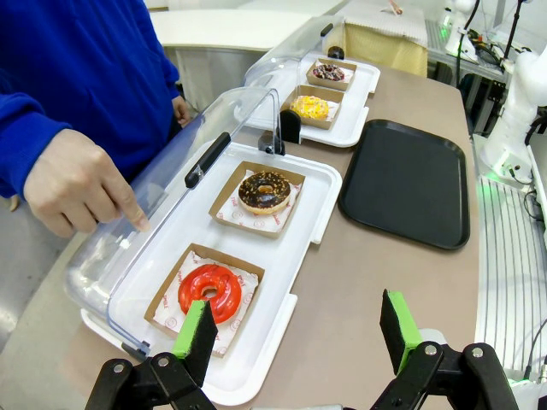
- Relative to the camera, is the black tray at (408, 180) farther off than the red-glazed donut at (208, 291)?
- yes
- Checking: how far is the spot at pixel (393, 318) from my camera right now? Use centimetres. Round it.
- Maybe 12 cm.
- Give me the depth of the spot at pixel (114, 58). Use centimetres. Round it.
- Looks like 44 cm.
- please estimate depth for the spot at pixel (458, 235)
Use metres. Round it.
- 0.52 m, roughly.
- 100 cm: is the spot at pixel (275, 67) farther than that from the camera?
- no
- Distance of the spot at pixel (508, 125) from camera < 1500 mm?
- yes
